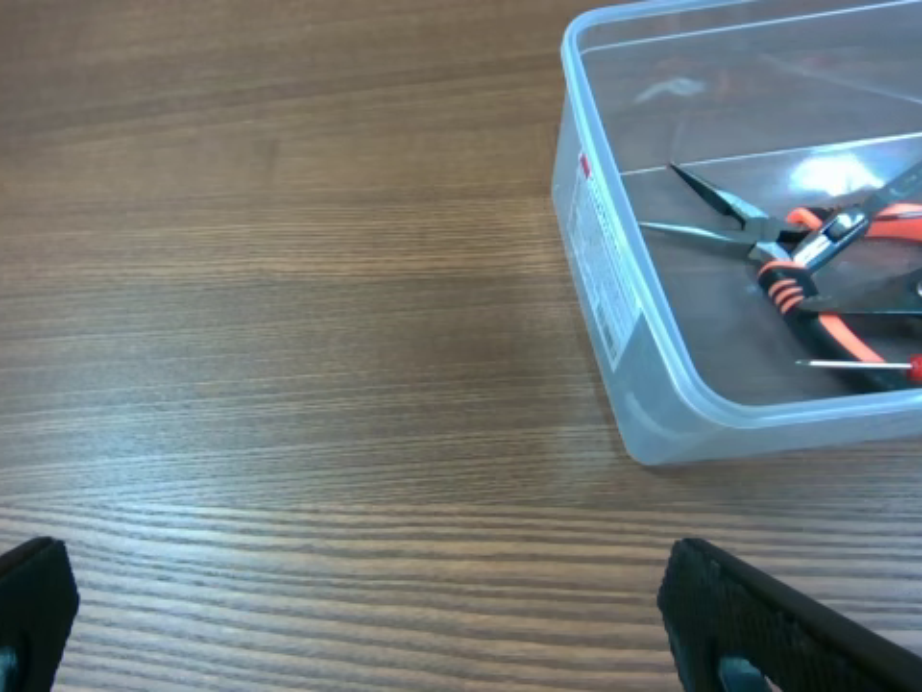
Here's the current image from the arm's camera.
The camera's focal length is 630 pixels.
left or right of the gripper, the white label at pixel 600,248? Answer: right
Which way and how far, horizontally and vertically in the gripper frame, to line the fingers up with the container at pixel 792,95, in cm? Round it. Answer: 21 cm to the right and 5 cm up
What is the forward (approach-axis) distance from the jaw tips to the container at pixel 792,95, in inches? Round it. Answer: 10 in
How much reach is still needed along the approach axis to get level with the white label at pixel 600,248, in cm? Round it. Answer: 17 cm
